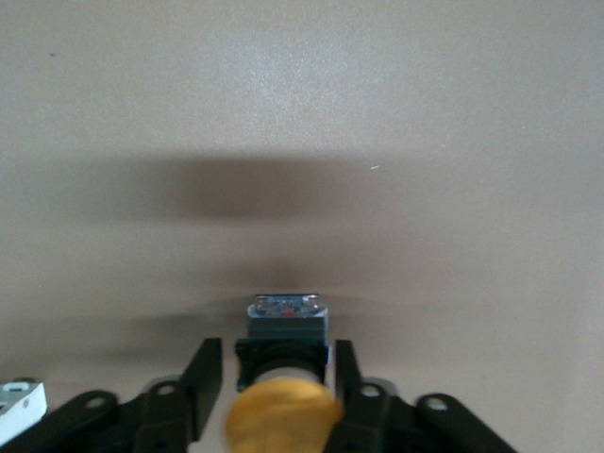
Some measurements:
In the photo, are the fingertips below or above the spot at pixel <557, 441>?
above
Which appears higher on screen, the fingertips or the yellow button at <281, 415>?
the fingertips
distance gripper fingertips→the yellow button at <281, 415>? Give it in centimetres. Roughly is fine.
around 5 cm
